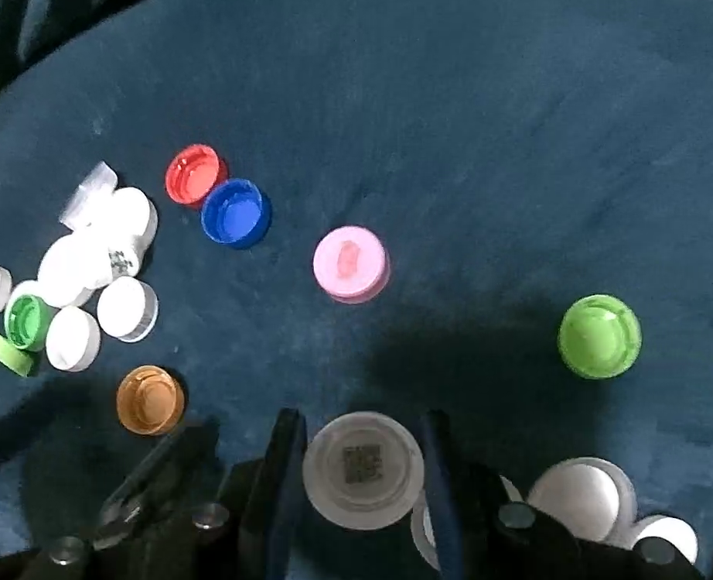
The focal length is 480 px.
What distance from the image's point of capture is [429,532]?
151 mm

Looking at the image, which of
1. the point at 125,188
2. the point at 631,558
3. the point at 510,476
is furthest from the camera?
the point at 125,188

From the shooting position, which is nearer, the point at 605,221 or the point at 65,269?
the point at 605,221

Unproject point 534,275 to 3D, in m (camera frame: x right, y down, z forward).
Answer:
(0.071, -0.006, 0.179)

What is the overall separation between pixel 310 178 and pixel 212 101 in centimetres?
8.6

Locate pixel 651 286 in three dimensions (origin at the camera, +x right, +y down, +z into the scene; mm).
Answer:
(120, -3, 166)

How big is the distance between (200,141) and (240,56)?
0.199ft

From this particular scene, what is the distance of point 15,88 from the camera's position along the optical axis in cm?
32.3

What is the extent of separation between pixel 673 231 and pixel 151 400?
24.1cm

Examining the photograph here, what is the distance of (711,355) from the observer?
6.00 inches

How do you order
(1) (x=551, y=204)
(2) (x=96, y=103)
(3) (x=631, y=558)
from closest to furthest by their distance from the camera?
(3) (x=631, y=558) < (1) (x=551, y=204) < (2) (x=96, y=103)

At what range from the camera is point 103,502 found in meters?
0.194

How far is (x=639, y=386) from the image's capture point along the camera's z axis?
157 millimetres

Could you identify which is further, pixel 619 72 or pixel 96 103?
pixel 96 103

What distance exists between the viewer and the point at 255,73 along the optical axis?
24.2cm

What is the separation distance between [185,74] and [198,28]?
1.69 inches

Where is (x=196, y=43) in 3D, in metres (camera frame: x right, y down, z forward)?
(-0.102, -0.159, 0.264)

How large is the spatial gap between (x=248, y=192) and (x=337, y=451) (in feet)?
0.438

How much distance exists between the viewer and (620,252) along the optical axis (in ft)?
0.568

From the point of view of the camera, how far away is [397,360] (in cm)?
18.3

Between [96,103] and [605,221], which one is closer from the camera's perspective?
[605,221]

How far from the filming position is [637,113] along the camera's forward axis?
0.612ft

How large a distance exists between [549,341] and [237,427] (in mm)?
131
